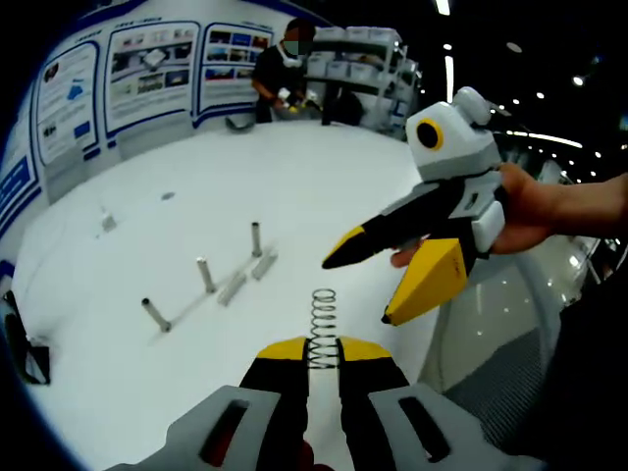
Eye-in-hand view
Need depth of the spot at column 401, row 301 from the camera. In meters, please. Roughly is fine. 0.09 m.
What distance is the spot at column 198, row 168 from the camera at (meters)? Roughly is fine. 0.53 m.
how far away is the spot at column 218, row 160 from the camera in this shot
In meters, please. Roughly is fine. 0.60 m.
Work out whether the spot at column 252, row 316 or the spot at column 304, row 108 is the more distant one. The spot at column 304, row 108.
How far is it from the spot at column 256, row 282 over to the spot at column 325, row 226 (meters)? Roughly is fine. 0.18 m.
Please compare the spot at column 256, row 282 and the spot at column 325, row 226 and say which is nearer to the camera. The spot at column 256, row 282.
